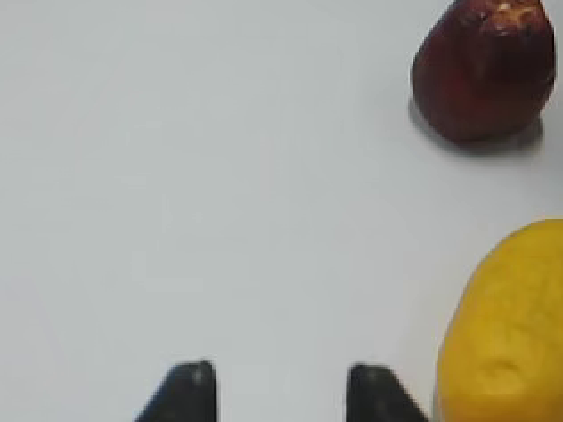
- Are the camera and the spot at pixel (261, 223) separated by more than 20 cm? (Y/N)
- Y
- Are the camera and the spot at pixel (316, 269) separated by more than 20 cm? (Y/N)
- Y
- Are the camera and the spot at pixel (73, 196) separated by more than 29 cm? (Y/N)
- Y
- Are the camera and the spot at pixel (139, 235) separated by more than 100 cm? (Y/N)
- N
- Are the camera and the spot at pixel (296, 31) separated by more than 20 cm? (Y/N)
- Y
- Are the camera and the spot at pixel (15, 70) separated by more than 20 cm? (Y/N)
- Y
